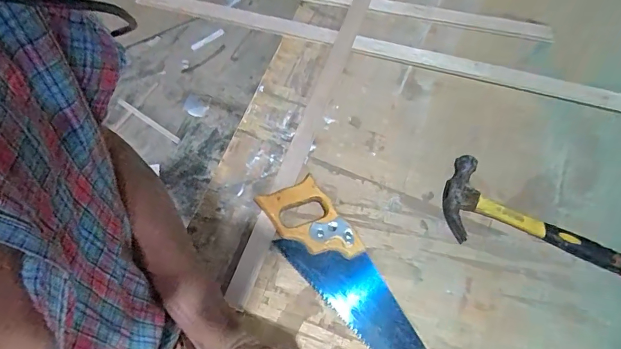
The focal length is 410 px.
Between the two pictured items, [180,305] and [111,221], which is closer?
[111,221]

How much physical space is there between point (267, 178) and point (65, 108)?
381 millimetres

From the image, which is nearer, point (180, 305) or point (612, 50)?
point (180, 305)

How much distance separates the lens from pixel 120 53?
31.6cm

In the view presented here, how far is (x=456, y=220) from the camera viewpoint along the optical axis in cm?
59.2

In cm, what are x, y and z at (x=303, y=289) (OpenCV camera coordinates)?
(-1.0, 15.9, 56.3)

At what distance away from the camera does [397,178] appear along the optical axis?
0.644 meters

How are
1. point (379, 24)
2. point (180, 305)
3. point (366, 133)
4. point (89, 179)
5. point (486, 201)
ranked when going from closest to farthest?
point (89, 179)
point (180, 305)
point (486, 201)
point (366, 133)
point (379, 24)

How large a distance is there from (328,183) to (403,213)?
0.122 metres

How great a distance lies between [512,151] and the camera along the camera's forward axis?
0.669m

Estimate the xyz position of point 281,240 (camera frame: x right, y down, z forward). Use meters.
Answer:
(-0.041, 0.093, 0.575)

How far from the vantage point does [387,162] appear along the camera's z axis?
2.151 feet

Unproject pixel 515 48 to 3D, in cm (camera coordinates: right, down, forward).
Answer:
(38.0, -23.2, 77.2)

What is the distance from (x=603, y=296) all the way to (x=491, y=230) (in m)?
0.174

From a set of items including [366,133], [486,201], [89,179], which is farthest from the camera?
[366,133]

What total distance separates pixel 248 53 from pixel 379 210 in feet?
4.213

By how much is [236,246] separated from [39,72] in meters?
0.385

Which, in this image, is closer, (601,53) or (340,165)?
(340,165)

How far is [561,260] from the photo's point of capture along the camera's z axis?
599 millimetres

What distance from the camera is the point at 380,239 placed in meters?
0.600

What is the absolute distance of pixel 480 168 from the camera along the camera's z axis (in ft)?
2.128

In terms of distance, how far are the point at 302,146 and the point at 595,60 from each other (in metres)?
0.557

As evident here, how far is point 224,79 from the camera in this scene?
1.766m
